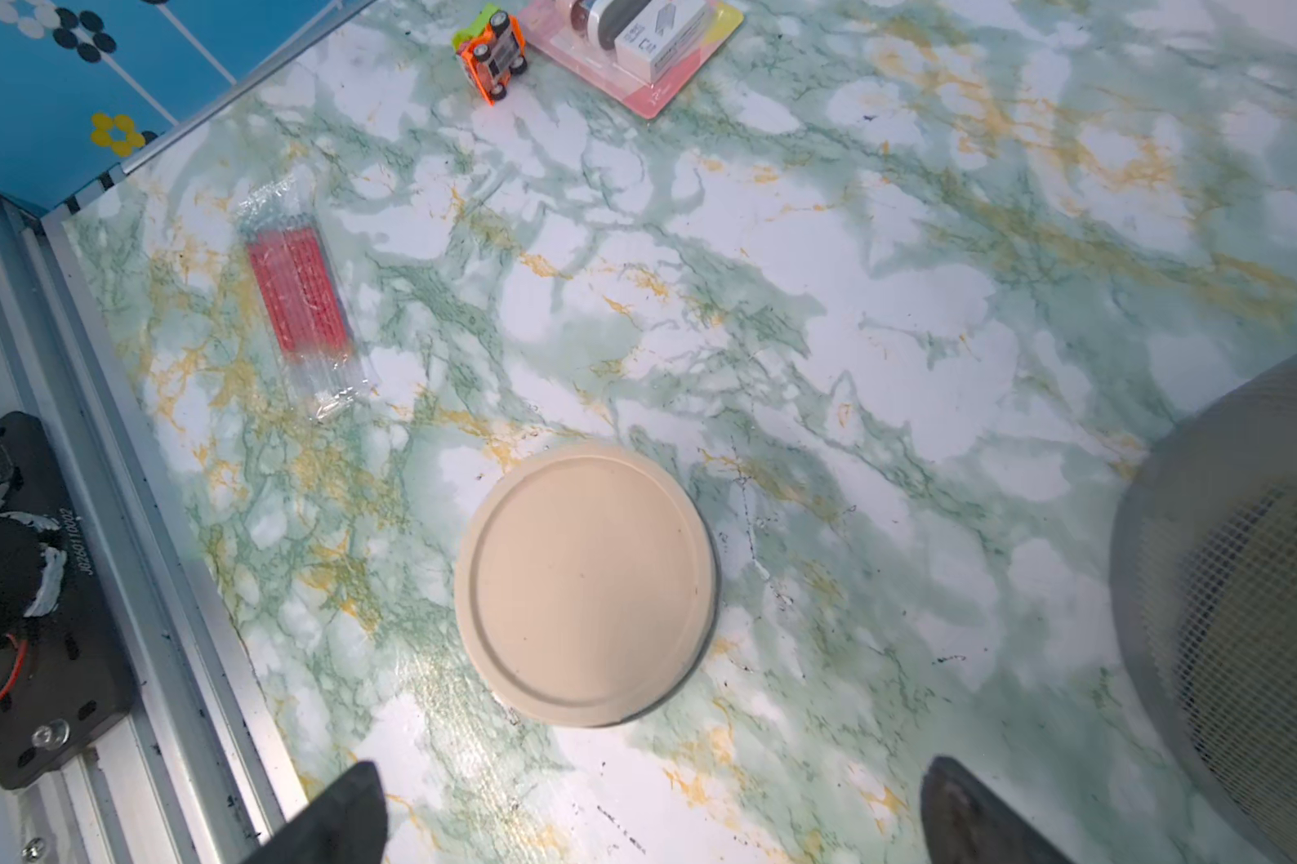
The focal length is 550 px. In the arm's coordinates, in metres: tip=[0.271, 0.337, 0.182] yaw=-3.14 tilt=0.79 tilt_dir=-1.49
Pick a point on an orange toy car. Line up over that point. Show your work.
Orange toy car: pixel (492, 51)
Where the gripper would land: (667, 721)
Offset right in the image: about -0.109 m
Offset up in the image: about 0.374 m
Image right, in the arm's axes = (cos(yaw), sin(yaw)) = (cos(-3.14), sin(-3.14)) = (-1.000, -0.002)
Image up, in the arm's axes = (-sin(yaw), cos(yaw)) = (0.002, -1.000)
Move = offset right * image right + offset up * image up = -0.109 * (-1.000, -0.002) + 0.374 * (0.002, -1.000) = (0.110, -0.374) m
Target = tip + move = (0.271, 0.337) + (0.110, -0.374) = (0.381, -0.037) m
Distance to move = sqrt(0.110^2 + (-0.374)^2) = 0.390 m
Already lined up (within 0.02 m)? 0.390 >= 0.02, so no
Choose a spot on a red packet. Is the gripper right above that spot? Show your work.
Red packet: pixel (302, 298)
Where the gripper would land: (667, 721)
Offset right in the image: about -0.226 m
Offset up in the image: about 0.225 m
Image right, in the arm's axes = (cos(yaw), sin(yaw)) = (cos(-3.14), sin(-3.14)) = (-1.000, -0.002)
Image up, in the arm's axes = (-sin(yaw), cos(yaw)) = (0.002, -1.000)
Move = offset right * image right + offset up * image up = -0.226 * (-1.000, -0.002) + 0.225 * (0.002, -1.000) = (0.226, -0.225) m
Target = tip + move = (0.271, 0.337) + (0.226, -0.225) = (0.497, 0.112) m
Distance to move = sqrt(0.226^2 + (-0.225)^2) = 0.319 m
Lined up (within 0.02 m)? 0.319 >= 0.02, so no
